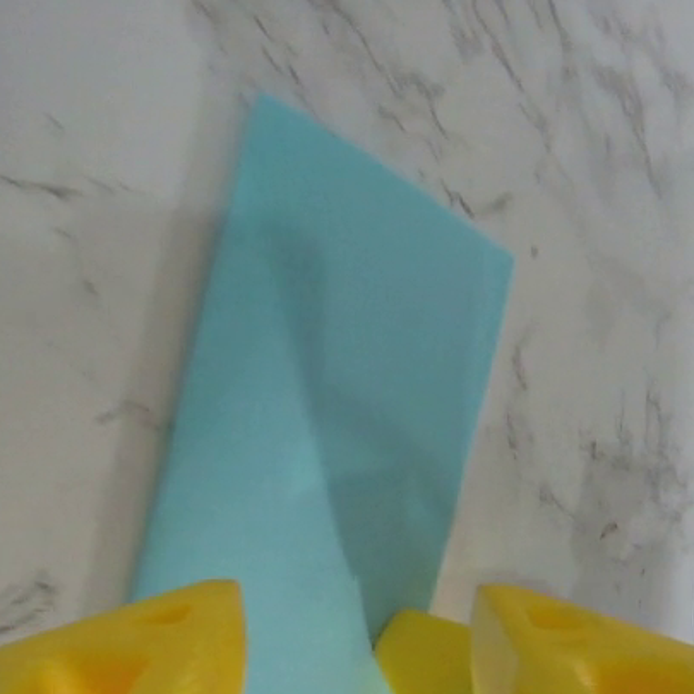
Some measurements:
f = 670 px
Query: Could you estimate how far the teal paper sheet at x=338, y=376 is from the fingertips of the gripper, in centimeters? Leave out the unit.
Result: 7.3
